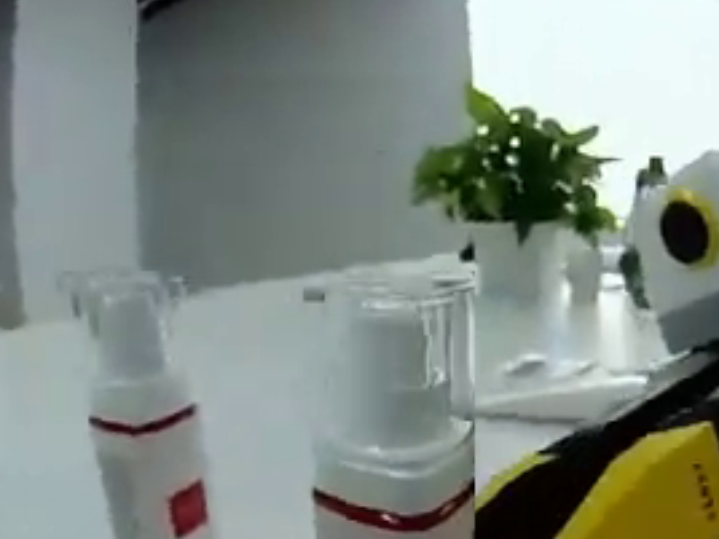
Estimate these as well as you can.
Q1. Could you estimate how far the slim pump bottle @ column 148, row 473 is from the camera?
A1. I'd say 145 mm.

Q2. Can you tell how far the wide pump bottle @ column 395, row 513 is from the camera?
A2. It's 97 mm away.

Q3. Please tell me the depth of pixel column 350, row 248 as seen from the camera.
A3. Around 2889 mm.

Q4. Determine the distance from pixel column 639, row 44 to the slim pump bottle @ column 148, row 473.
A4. It's about 2466 mm.

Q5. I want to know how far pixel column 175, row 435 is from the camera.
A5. Close to 151 mm.

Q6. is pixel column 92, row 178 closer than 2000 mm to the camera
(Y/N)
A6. N

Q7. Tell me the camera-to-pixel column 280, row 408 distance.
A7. Depth: 398 mm.

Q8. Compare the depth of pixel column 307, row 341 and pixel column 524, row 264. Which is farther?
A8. Pixel column 524, row 264 is more distant.

